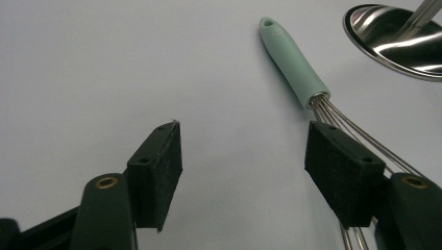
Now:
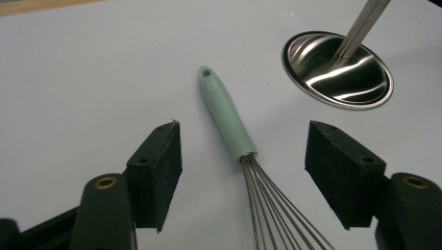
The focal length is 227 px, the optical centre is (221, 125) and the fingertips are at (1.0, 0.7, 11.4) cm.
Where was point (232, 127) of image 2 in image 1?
[300, 70]
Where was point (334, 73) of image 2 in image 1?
[406, 42]
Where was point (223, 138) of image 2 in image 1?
[289, 82]
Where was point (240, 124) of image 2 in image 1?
[308, 67]
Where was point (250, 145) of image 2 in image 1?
[321, 86]
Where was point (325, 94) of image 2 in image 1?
[396, 62]
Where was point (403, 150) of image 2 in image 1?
out of view
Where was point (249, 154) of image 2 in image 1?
[320, 94]
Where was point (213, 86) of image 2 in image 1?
[278, 32]
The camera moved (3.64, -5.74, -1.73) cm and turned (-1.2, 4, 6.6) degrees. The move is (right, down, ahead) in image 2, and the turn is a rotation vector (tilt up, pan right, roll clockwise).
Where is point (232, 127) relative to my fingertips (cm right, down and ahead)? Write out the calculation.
Match in image 1: (300, 70)
Lens distortion: small
Corrected for the turn = (300, 70) rotated by (1.2, -4, -6.6) degrees = (276, 58)
Shift in y = 58 − 127 = -69 px
Pixels from centre = 58 − 125 = -67 px
Depth = (focal length × move down − pixels from centre × move ahead) ÷ shift = (227 × (-5.74) − (-67) × (-1.73)) ÷ (-69) = (-1302.98 − 115.91) ÷ (-69) = -1418.89 ÷ (-69) = 20.6 cm
Right of the camera = (x − centre x) × depth ÷ focal length = (232 − 221) × 20.6 ÷ 227 = 1.0 cm
Down from the camera = (y − centre y) × depth ÷ focal length = (127 − 125) × 20.6 ÷ 227 = 0.2 cm
Offset = (right, down, depth) − fingertips = (1.0, 0.2, 20.6) − (1.0, 0.7, 11.4) = (0.0, -0.5, 9.2) cm
Is that point where the fingertips would close? no
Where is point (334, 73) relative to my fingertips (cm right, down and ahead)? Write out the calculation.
Match in image 1: (406, 42)
Lens distortion: small
Corrected for the turn = (406, 42) rotated by (1.2, -4, -6.6) degrees = (372, 22)
Shift in y = 22 − 73 = -51 px
Pixels from centre = 22 − 125 = -103 px
Depth = (focal length × move down − pixels from centre × move ahead) ÷ shift = (227 × (-5.74) − (-103) × (-1.73)) ÷ (-51) = (-1302.98 − 178.19) ÷ (-51) = -1481.17 ÷ (-51) = 29.0 cm
Right of the camera = (x − centre x) × depth ÷ focal length = (334 − 221) × 29.0 ÷ 227 = 14.4 cm
Down from the camera = (y − centre y) × depth ÷ focal length = (73 − 125) × 29.0 ÷ 227 = -6.6 cm
Offset = (right, down, depth) − fingertips = (14.4, -6.6, 29.0) − (1.0, 0.7, 11.4) = (13.4, -7.3, 17.6) cm
Is that point where the fingertips would close? no
